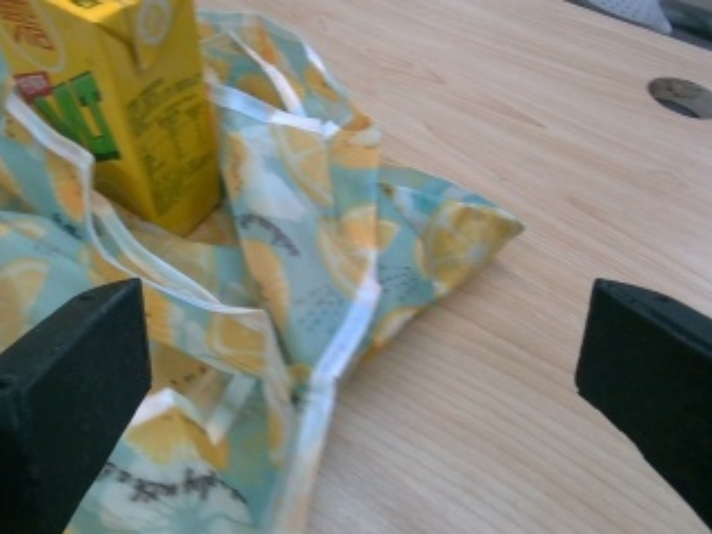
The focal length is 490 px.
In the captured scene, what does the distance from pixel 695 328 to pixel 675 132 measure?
0.985 feet

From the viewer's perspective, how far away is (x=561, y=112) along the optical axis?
31.9cm

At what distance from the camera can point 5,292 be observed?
163mm

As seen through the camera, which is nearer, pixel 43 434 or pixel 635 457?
pixel 43 434

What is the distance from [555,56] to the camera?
36.4cm

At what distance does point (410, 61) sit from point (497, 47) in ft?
0.239

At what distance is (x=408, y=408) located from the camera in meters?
0.185

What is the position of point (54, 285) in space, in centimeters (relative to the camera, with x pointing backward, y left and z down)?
(-16.6, 10.9, 0.7)

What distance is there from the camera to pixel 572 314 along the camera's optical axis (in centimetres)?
22.1

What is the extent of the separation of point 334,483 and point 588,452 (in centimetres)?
9.4

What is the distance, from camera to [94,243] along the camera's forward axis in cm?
17.6

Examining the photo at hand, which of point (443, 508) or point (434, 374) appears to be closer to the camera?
point (443, 508)

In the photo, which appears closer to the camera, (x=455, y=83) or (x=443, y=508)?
(x=443, y=508)

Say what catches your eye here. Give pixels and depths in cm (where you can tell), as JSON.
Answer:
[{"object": "carton", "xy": [123, 105], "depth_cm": 15.7}, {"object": "film", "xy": [219, 334]}]

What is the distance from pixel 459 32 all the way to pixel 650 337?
35.1 cm

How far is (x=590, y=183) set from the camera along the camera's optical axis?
0.278 meters

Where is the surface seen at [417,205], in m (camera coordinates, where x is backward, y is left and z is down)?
(-0.209, -0.026, -0.026)

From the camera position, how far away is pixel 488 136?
29.4 centimetres
